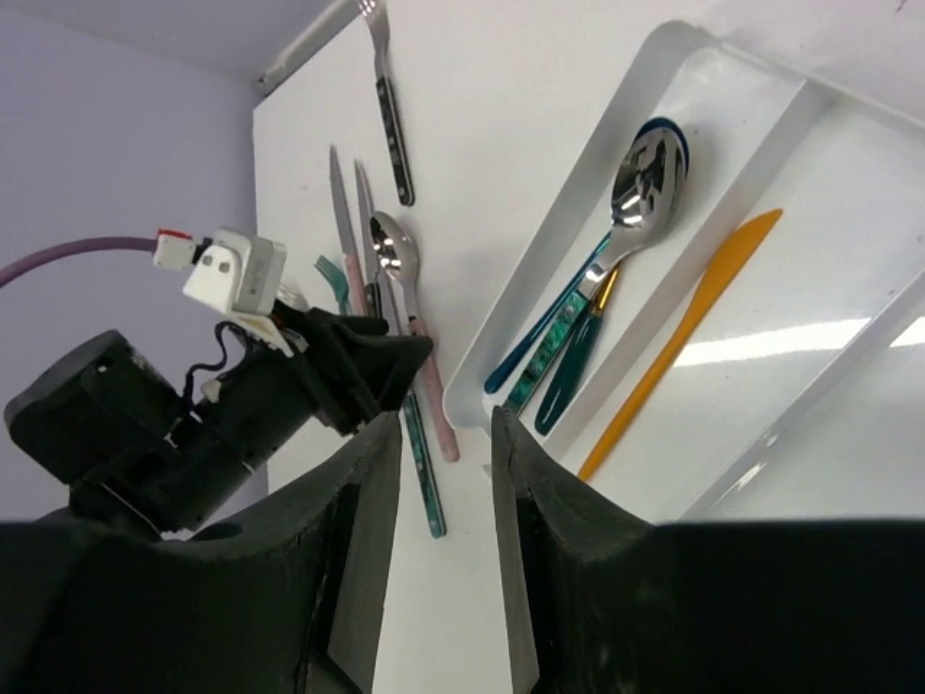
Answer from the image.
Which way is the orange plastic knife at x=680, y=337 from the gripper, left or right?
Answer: right
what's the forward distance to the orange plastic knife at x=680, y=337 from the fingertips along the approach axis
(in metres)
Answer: 0.113
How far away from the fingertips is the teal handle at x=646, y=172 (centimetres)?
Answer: 19.6
